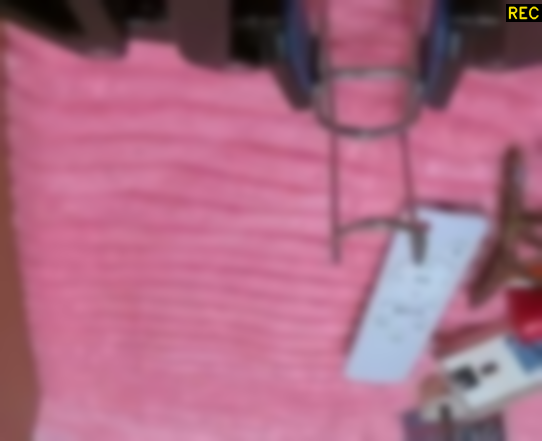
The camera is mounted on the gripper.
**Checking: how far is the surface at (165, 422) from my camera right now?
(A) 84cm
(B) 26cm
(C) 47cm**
(C)

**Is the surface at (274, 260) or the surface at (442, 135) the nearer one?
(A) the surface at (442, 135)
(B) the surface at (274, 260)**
(A)

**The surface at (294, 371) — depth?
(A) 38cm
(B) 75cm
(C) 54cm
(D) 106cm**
(A)

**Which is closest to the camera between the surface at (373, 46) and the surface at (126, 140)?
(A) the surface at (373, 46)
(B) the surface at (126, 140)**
(A)

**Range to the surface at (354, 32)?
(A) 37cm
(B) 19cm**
(B)

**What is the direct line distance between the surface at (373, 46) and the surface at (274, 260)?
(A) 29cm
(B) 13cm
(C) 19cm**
(B)

